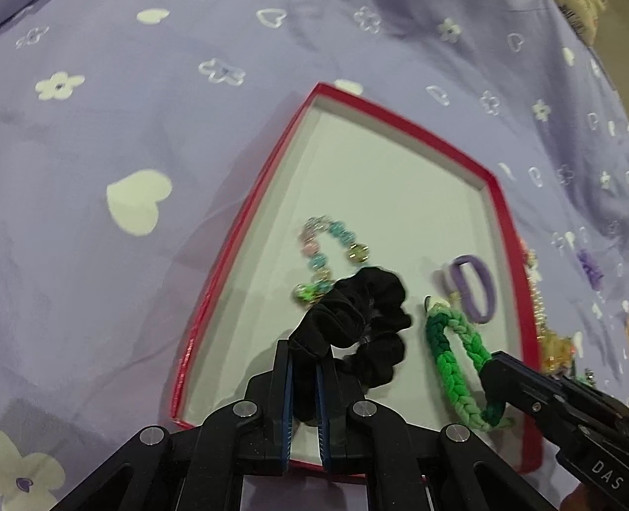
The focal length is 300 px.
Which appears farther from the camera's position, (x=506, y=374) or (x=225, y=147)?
(x=225, y=147)

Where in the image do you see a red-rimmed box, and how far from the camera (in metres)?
(501,224), 0.253 metres

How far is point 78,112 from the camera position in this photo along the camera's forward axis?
145 mm

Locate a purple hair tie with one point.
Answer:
[475,287]

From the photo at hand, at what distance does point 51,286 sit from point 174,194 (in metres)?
0.08

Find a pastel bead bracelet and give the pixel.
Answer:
(326,255)

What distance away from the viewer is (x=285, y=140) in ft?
0.61

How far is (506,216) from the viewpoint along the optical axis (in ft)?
0.82

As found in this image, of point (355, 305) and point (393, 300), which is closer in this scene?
point (355, 305)

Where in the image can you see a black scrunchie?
(365,323)

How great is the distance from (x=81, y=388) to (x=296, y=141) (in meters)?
0.21

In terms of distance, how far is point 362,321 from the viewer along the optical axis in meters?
0.12

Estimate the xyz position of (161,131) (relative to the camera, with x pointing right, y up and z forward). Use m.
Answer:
(-0.097, 0.082, 0.167)

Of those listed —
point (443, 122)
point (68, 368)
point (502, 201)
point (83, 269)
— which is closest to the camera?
point (68, 368)

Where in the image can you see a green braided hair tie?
(454, 363)

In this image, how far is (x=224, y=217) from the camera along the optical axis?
15.8 centimetres

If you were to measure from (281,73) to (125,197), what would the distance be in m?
0.20

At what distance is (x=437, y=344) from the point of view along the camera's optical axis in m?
0.16

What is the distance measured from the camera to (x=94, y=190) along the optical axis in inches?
5.12

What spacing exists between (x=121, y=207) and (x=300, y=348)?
0.12 metres

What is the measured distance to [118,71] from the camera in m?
0.17

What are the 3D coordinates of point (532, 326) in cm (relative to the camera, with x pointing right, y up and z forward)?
(16.4, -5.0, 18.0)
